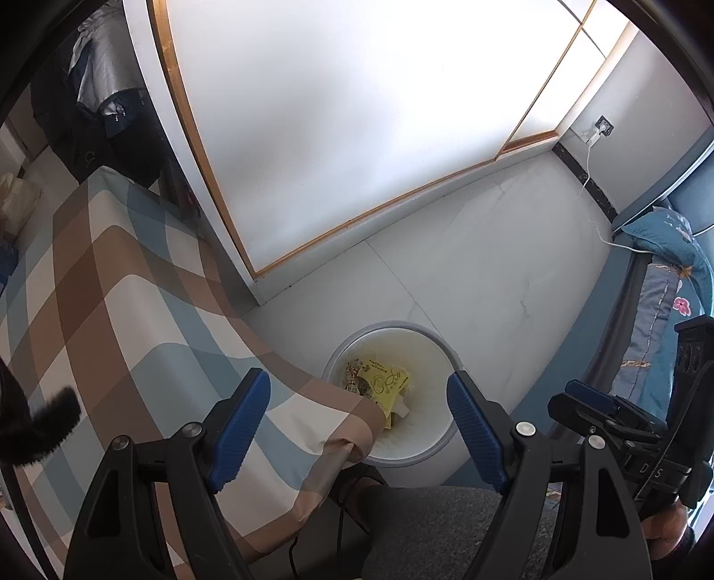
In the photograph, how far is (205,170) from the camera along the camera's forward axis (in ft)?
0.715

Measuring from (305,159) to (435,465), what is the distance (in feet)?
2.060

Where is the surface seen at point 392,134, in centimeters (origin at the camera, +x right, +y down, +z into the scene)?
(5.6, -25.5, 35.5)

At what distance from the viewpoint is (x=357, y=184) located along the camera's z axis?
426mm

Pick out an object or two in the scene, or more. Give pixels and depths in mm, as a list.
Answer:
- white trash bin (440, 352): 376 mm
- yellow wrapper (385, 386): 505 mm
- white sliding wardrobe door (357, 111): 274 mm

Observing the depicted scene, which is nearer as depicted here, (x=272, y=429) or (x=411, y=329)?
(x=272, y=429)

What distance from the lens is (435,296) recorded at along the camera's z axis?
0.646 meters

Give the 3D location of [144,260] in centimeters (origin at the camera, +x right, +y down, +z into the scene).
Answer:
(-17.8, -3.7, 18.0)

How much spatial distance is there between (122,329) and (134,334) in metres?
0.013

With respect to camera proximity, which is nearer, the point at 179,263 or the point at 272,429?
the point at 272,429

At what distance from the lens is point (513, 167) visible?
86.2cm

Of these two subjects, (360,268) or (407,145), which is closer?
(407,145)

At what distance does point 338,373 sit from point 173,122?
354 mm

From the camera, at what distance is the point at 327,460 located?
0.622 feet

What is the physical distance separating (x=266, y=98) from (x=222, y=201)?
12.8 centimetres

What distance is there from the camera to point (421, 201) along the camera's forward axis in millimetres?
665

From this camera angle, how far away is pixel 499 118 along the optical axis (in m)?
0.466

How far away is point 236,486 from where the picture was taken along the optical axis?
12.4cm
